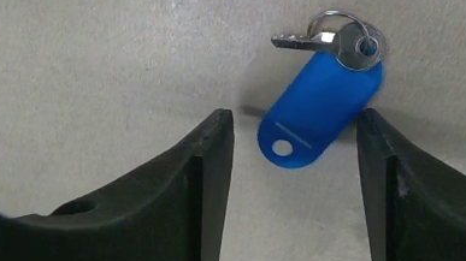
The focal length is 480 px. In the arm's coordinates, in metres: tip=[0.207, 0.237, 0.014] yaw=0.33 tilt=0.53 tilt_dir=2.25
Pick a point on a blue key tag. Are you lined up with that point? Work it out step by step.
Blue key tag: at (336, 82)
Going straight down, the gripper lands at: (294, 120)
Error right in the image ≈ 0.012 m
Error up in the image ≈ 0.014 m
Image right, in the arm's axes = (cos(yaw), sin(yaw)) = (cos(0.33), sin(0.33)) = (0.946, 0.324)
Image up, in the arm's axes = (-sin(yaw), cos(yaw)) = (-0.324, 0.946)
Move = error right · image right + error up · image up = 0.012 · (0.946, 0.324) + 0.014 · (-0.324, 0.946) = (0.007, 0.017) m
Goal = tip + move = (0.207, 0.237) + (0.007, 0.017) = (0.214, 0.254) m
Distance to move = √(0.007² + 0.017²) = 0.018 m
Lined up (within 0.02 m)? 0.018 < 0.02, so yes
